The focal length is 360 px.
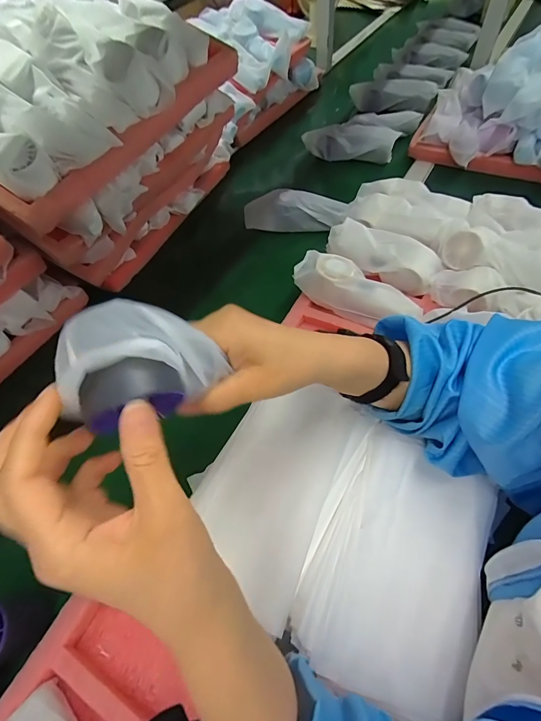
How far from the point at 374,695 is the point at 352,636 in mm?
39

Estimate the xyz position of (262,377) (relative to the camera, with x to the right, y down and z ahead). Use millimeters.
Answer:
(-6, 12, 251)

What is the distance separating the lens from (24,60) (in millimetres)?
459

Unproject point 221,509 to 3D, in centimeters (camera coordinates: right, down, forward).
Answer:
(-5.0, 15.3, 36.7)

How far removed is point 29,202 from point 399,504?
1.833 ft

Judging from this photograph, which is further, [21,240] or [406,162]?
[406,162]

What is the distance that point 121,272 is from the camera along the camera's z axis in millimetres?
617

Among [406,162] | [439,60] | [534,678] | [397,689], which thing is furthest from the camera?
[439,60]

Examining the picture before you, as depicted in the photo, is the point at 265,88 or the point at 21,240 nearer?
the point at 21,240

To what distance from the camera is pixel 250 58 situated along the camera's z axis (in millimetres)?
812

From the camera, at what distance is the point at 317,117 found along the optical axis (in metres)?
1.052

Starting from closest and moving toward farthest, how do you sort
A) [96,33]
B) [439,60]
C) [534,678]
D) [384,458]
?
[534,678] → [384,458] → [96,33] → [439,60]

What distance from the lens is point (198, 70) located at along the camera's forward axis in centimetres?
54.6

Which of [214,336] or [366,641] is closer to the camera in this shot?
[214,336]

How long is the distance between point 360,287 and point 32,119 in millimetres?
451

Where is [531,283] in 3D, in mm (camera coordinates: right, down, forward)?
(334, -98, 458)

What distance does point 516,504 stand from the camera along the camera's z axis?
0.368m

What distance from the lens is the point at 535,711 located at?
0.615ft

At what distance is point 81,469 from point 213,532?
18.2cm

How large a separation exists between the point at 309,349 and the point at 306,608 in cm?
23.8

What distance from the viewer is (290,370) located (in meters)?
0.253

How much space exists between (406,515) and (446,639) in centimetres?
9.9

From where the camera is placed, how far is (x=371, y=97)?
920 millimetres
